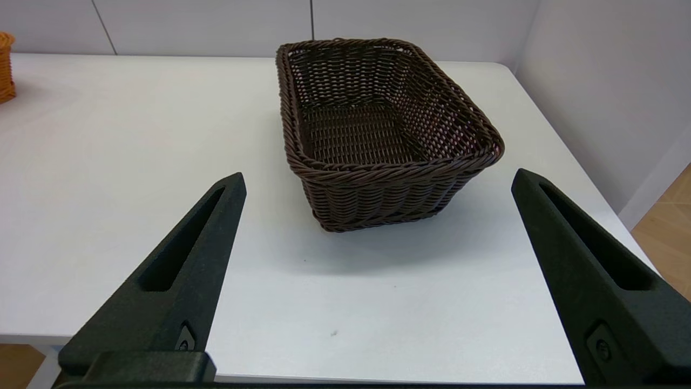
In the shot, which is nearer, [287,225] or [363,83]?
[287,225]

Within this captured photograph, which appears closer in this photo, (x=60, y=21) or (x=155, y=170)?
(x=155, y=170)

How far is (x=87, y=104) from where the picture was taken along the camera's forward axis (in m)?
0.586

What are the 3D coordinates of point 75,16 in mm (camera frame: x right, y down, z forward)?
(-550, -365, 703)

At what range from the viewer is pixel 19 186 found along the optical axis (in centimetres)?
42.7

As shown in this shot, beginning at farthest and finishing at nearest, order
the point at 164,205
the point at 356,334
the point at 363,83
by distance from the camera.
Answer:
1. the point at 363,83
2. the point at 164,205
3. the point at 356,334

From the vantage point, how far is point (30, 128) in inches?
20.79

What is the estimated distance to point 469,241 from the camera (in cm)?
37.5

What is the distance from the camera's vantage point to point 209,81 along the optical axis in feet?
2.145

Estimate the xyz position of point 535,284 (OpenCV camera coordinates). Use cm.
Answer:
(18.3, 8.5, 33.4)

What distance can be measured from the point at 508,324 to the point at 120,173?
1.578ft

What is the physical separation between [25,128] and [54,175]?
0.523 feet

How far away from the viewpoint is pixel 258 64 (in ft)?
2.362

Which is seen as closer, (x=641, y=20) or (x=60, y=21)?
(x=641, y=20)

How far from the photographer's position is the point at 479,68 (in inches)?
28.50

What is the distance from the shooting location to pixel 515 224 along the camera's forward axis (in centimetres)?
39.4

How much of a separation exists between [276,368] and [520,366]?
0.194m

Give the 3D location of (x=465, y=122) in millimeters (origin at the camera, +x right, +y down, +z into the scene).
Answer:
(132, -82, 385)

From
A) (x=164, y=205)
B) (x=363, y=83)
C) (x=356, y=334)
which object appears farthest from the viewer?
(x=363, y=83)

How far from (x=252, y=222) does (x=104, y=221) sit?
0.539ft

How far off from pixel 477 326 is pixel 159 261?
11.20 inches

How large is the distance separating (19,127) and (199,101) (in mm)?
261

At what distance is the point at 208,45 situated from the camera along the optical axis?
28.98 inches
